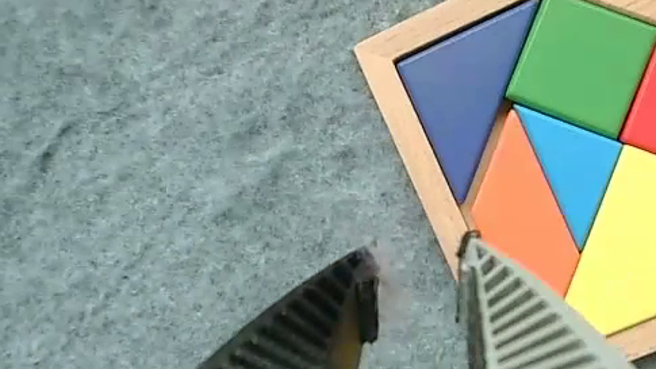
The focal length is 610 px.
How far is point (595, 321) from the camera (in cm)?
18.0
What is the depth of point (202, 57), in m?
0.209
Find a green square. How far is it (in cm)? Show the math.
Location: (587, 53)
Edge pixels: (527, 41), (638, 85)
Size in the image = √((638 − 527)² + (85 − 41)²) = 119 px
Actual size ≈ 3.5 cm
Depth = focal length × actual size / size in the image = 610 × 3.5 / 119 = 17.9 cm
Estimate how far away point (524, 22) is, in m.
0.187
